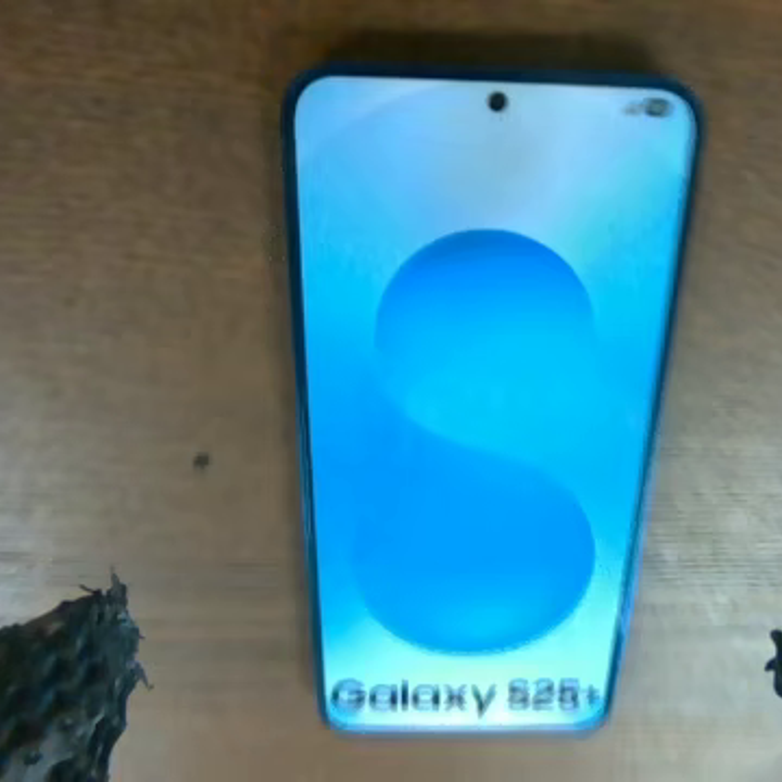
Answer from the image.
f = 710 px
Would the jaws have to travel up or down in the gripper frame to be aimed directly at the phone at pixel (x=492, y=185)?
up
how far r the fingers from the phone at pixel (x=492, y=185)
7.9 centimeters
